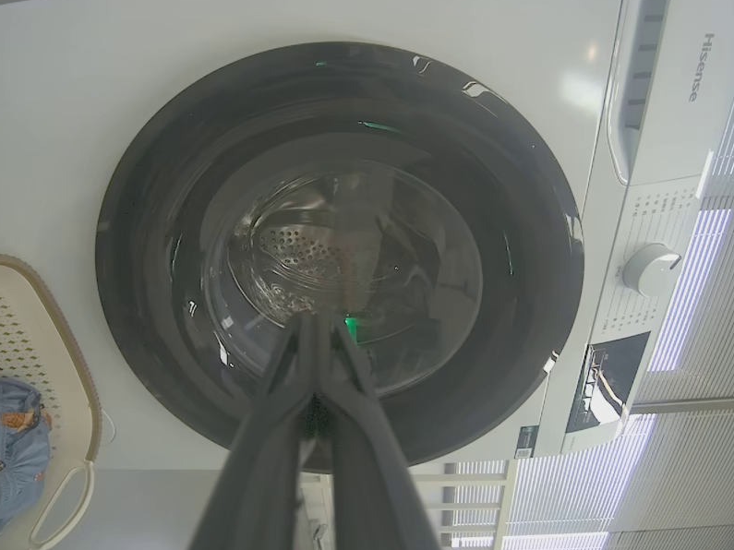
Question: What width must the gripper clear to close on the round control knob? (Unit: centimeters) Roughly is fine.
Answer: About 5 centimetres

